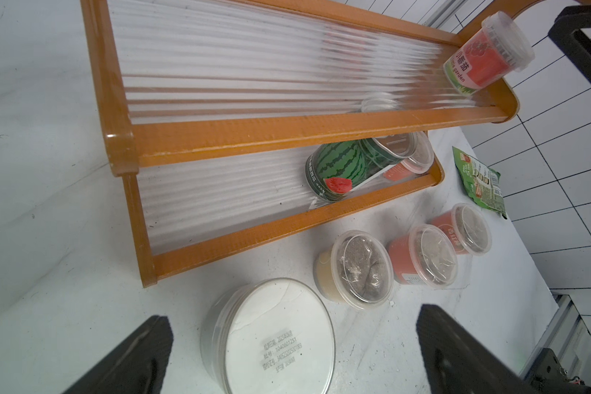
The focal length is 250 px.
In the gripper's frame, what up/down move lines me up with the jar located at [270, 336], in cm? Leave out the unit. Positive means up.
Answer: -7.4
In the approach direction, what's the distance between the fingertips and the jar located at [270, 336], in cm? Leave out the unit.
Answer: 4.3
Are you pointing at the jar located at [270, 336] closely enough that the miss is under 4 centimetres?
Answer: no
